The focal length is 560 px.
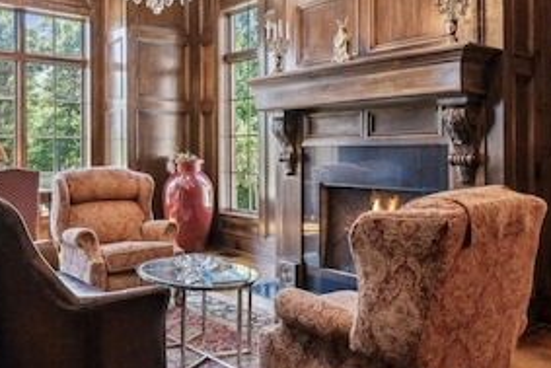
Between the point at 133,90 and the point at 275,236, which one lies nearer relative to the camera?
the point at 275,236

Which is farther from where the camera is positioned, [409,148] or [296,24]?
[296,24]

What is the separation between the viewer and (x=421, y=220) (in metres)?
1.73

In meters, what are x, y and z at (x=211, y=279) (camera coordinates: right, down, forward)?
(-0.35, 0.51, 3.09)

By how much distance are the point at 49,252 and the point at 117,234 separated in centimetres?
151

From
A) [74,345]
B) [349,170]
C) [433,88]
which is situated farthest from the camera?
[349,170]

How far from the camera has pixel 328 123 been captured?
4579 millimetres

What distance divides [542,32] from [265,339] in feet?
9.24

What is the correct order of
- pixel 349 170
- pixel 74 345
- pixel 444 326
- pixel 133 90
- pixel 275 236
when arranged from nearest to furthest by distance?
pixel 444 326, pixel 74 345, pixel 349 170, pixel 275 236, pixel 133 90

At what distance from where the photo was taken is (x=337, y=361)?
7.17 ft

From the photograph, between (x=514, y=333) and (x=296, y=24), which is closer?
(x=514, y=333)

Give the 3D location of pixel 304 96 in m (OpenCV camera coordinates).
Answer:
(0.23, -0.71, 4.47)

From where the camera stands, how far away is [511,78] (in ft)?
11.5

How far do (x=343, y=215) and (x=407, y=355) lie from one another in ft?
9.21

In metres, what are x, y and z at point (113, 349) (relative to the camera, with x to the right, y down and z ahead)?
(-0.67, 0.68, 2.38)

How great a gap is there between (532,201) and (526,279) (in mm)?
322

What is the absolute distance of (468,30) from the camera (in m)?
3.59

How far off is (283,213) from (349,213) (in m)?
0.70

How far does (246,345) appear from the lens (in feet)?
11.7

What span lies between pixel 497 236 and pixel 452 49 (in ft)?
5.74

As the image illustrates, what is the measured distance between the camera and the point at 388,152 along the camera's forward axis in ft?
13.5

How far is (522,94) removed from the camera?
3.67m

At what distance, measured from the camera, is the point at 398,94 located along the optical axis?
3749mm
